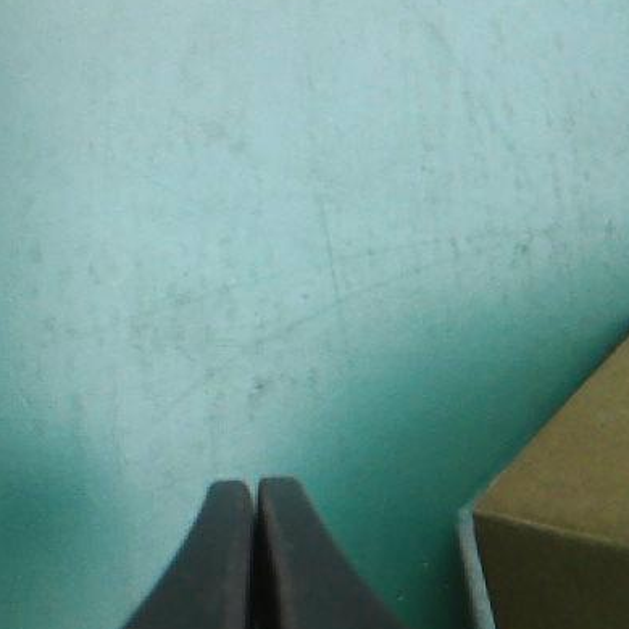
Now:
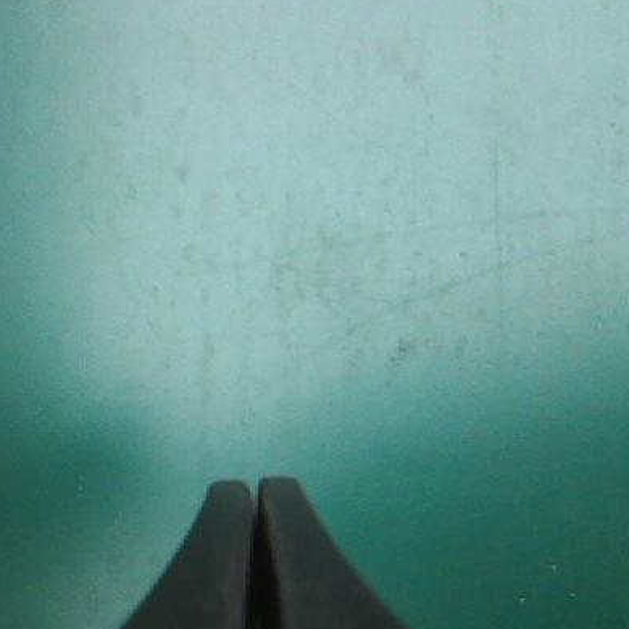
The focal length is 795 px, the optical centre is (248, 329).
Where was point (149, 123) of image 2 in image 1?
[0, 214]
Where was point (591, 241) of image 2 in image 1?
[418, 270]
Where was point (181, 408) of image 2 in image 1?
[57, 466]
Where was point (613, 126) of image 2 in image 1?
[424, 168]
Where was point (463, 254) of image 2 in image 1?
[304, 295]
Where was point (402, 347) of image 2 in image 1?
[259, 384]
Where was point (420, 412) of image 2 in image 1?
[282, 440]
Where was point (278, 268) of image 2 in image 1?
[135, 328]
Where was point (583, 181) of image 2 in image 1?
[403, 219]
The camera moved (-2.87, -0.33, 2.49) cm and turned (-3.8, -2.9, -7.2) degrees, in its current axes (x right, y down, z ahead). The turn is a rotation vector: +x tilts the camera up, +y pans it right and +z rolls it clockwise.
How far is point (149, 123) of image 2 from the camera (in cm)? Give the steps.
Match in image 1: (0, 214)
Lens distortion: small
With the camera's turn undone = (0, 214) rotated by (3.8, 2.9, 7.2) degrees = (60, 134)
Parallax in x = 60 − 149 = -89 px
Pixels from centre = 60 − 248 = -188 px
Depth = (focal length × move right − pixels from centre × move ahead) / parallax = (795 × (-2.87) − (-188) × 2.49) / (-89) = (-2281.65 − (-468.12)) / (-89) = -1813.53 / (-89) = 20.4 cm
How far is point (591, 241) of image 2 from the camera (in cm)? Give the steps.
Match in image 1: (418, 270)
Lens distortion: small
With the camera's turn undone = (418, 270) rotated by (3.8, 2.9, 7.2) degrees = (471, 241)
Parallax in x = 471 − 591 = -120 px
Pixels from centre = 471 − 248 = 223 px
Depth = (focal length × move right − pixels from centre × move ahead) / parallax = (795 × (-2.87) − 223 × 2.49) / (-120) = (-2281.65 − 555.27) / (-120) = -2836.92 / (-120) = 23.6 cm
